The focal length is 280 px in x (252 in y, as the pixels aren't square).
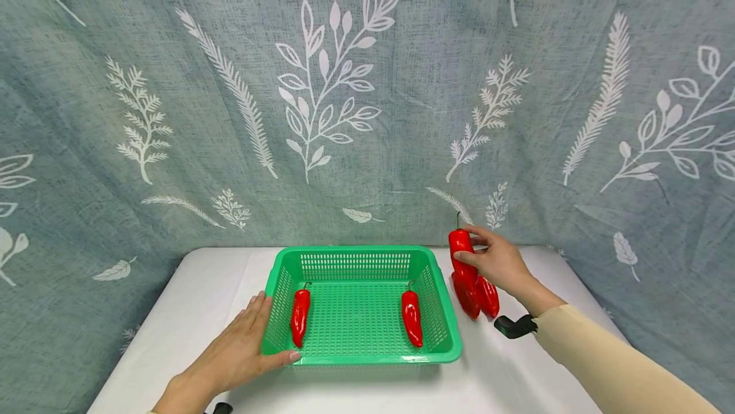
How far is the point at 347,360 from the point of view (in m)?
0.544

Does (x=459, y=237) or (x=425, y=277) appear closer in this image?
(x=459, y=237)

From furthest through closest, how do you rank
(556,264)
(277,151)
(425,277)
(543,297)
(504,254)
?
(556,264) > (425,277) > (277,151) > (504,254) > (543,297)

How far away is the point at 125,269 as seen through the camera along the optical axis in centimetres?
55.9

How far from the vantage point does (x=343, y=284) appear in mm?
679

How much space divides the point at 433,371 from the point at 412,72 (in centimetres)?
57.5

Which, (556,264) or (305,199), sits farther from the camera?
(556,264)

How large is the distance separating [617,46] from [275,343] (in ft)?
2.519

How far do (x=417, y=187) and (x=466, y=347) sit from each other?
1.211 feet

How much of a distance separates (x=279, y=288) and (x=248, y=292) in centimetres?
14.6

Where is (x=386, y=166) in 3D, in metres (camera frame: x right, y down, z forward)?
(0.056, -0.090, 0.579)

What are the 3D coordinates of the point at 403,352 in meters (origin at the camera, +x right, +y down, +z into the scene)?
(0.086, 0.315, 0.553)

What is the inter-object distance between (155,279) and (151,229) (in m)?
0.133

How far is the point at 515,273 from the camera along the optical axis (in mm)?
428

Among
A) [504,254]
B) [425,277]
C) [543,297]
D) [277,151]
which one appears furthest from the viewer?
[425,277]

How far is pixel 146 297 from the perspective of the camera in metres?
0.641

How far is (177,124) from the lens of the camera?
504 mm

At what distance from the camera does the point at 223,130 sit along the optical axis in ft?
1.689

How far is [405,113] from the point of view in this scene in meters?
0.480

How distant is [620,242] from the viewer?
575 mm

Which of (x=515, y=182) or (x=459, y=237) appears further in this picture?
(x=515, y=182)

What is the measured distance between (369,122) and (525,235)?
54.9 cm

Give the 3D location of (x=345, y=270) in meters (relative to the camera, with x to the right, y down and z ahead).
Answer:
(-0.031, 0.170, 0.680)
